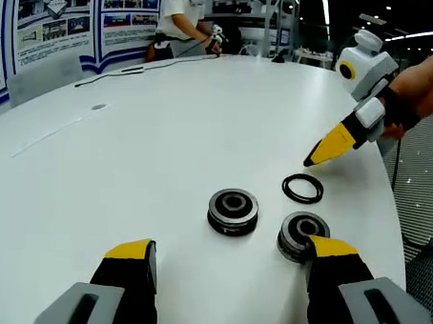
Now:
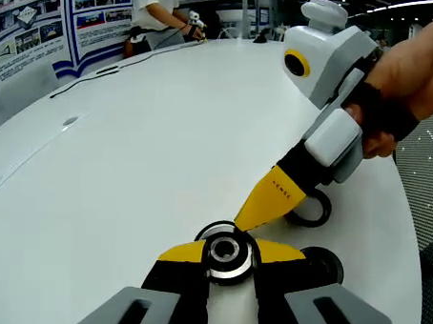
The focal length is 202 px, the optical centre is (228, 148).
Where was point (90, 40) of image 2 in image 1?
[114, 40]
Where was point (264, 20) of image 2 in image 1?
[284, 41]
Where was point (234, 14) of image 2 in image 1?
[255, 32]
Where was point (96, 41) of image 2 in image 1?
[120, 42]
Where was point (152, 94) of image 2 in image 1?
[177, 94]
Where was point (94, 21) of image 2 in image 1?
[121, 22]
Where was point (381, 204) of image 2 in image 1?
[369, 193]
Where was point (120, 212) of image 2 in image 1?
[147, 174]
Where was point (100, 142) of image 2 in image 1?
[130, 124]
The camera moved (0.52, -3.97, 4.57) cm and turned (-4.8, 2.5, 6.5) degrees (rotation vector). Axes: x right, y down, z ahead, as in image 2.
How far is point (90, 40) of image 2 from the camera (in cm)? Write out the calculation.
Same point in image 1: (114, 40)
Lens distortion: too large to triangulate
Depth by eye ≈ 160.0 cm
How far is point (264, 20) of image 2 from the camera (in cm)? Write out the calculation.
Same point in image 1: (284, 41)
Lens distortion: too large to triangulate
Depth by eye ≈ 313.6 cm
